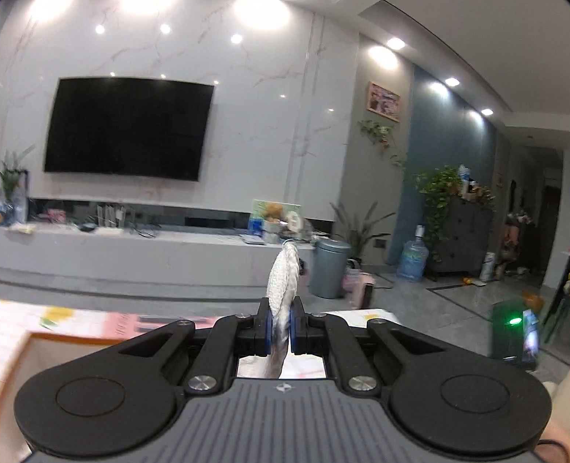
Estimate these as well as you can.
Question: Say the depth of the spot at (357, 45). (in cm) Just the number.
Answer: 213.4

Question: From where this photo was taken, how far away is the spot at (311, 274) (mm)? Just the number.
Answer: 2028

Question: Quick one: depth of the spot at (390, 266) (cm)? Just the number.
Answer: 282.7

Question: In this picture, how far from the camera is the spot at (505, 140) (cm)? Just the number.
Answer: 348.8

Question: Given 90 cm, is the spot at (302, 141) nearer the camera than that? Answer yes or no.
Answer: No.

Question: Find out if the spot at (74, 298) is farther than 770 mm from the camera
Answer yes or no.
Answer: Yes.

